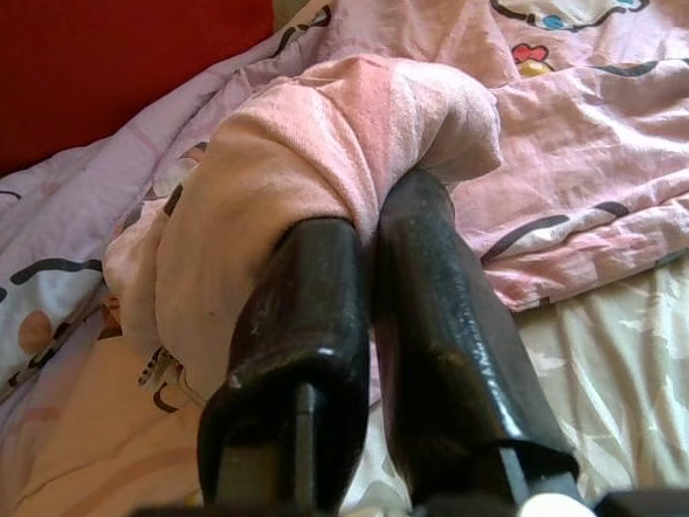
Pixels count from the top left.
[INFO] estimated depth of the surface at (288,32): 68.4 centimetres
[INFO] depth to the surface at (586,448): 32.4 centimetres
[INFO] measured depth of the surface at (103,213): 42.5 centimetres
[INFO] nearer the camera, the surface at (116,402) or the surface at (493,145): the surface at (493,145)
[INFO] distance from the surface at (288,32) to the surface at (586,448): 64.3 centimetres
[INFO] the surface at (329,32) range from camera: 57.8 centimetres
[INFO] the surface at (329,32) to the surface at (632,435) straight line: 52.8 centimetres
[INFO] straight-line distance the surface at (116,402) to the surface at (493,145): 31.6 centimetres
